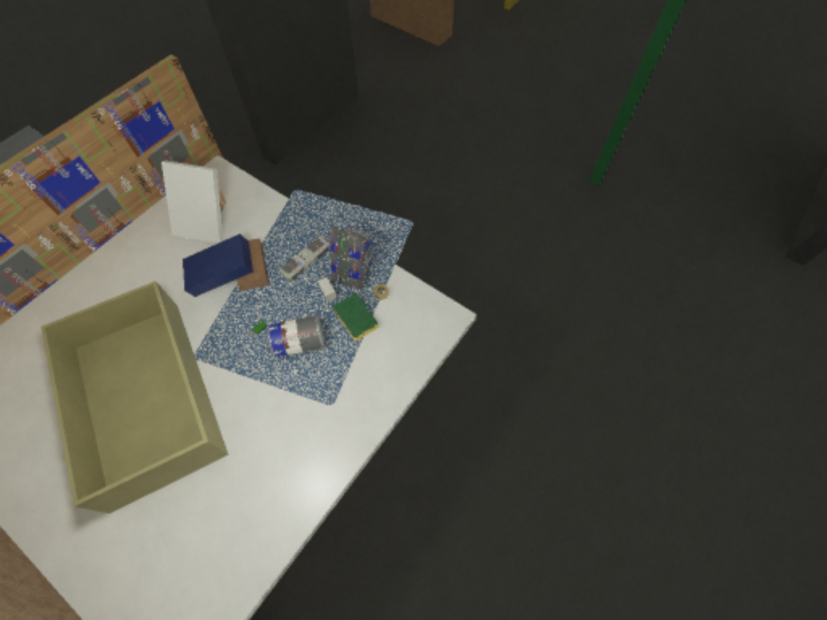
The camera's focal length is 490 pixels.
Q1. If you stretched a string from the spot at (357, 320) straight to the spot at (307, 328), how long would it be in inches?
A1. 5

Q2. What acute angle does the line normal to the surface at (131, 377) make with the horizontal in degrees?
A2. 90

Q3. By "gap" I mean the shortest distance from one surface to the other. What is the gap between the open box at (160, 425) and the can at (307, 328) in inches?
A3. 6

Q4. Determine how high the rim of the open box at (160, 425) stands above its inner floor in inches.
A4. 4

